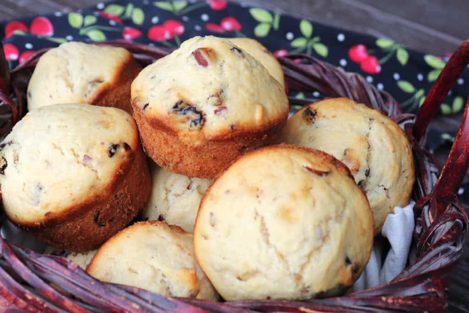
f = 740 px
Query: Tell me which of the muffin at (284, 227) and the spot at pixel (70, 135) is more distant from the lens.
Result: The spot at pixel (70, 135) is deeper.
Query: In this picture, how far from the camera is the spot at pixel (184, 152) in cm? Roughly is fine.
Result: 35 centimetres or so.
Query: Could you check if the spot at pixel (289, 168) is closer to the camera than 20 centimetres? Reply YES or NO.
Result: NO
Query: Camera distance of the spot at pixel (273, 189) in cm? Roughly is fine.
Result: Its depth is about 30 centimetres.
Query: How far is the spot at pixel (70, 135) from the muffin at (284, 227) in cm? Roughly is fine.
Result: Roughly 12 centimetres in a straight line.
